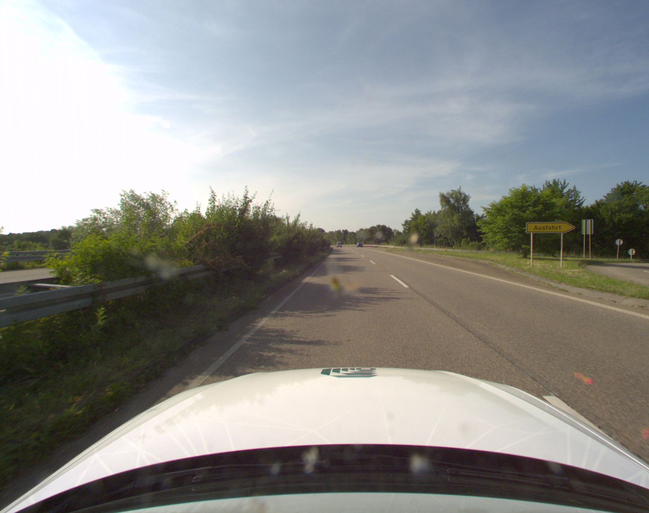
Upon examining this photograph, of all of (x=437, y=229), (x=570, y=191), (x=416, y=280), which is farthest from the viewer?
(x=437, y=229)

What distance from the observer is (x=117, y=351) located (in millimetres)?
4374

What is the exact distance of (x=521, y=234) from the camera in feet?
81.8

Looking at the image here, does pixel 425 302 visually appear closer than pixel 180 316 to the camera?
No

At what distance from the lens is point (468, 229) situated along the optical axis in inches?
2182

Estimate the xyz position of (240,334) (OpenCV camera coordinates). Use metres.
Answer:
(-1.38, 1.26, 5.74)

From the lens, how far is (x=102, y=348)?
4.42 meters

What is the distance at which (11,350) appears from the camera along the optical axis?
3607 millimetres

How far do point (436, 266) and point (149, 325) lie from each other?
16123 millimetres

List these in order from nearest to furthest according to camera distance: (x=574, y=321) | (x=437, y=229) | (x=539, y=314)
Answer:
1. (x=574, y=321)
2. (x=539, y=314)
3. (x=437, y=229)

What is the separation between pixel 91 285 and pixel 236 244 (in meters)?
5.35

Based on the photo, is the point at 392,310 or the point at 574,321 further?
the point at 392,310

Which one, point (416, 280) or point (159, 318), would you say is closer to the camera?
point (159, 318)

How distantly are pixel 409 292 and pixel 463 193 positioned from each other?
52374mm

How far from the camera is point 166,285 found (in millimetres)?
6576

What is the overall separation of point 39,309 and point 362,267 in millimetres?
16462

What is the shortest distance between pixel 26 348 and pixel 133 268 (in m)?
1.99

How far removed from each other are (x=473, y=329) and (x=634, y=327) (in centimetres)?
267

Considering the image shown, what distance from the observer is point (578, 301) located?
7.60 meters

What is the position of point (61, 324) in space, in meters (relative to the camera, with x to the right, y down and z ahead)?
(-3.16, 0.80, 4.29)

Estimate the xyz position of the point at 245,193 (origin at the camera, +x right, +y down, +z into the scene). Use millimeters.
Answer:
(-2625, -2101, 11351)

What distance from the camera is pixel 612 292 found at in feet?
26.1

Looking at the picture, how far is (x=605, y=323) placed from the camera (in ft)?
18.4
